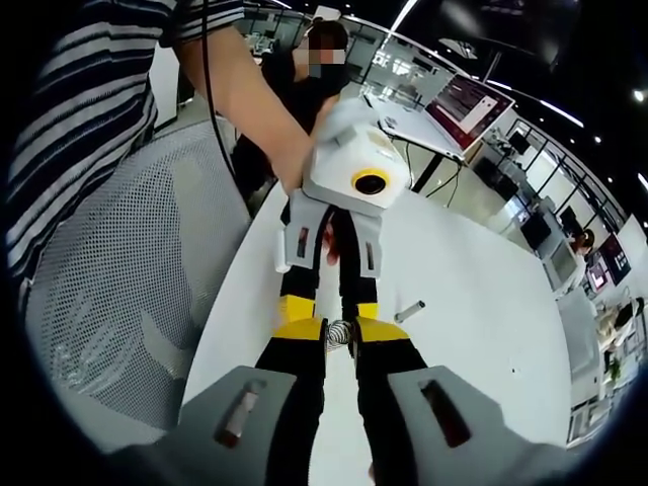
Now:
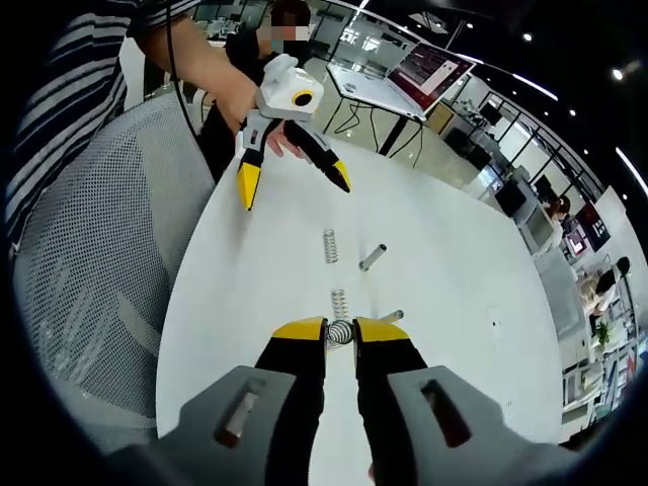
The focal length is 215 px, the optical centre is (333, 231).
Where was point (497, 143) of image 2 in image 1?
[524, 172]
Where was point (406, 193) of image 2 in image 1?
[441, 237]
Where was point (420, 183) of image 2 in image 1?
[455, 225]
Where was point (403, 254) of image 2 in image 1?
[438, 305]
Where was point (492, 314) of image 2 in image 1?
[512, 360]
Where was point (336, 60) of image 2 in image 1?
[368, 83]
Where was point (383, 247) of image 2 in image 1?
[421, 304]
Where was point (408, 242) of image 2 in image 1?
[442, 291]
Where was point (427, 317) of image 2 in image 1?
[453, 367]
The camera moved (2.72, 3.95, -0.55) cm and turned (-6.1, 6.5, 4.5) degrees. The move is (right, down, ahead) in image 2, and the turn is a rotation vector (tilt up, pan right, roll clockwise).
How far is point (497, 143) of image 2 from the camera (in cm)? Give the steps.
Match in image 1: (524, 172)
Lens distortion: too large to triangulate
Depth ≈ 359.4 cm
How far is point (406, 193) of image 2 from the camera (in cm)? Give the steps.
Match in image 1: (441, 237)
Lens distortion: too large to triangulate
Depth ≈ 54.4 cm
